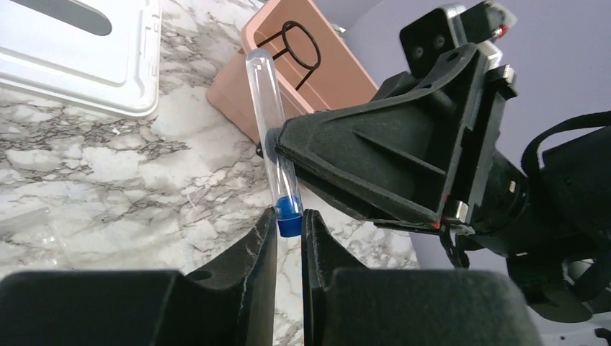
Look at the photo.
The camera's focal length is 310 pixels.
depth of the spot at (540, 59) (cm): 63.3
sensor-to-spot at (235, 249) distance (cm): 9.5
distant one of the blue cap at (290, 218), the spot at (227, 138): spot at (227, 138)
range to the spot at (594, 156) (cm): 17.0
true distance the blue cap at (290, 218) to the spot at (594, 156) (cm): 17.2
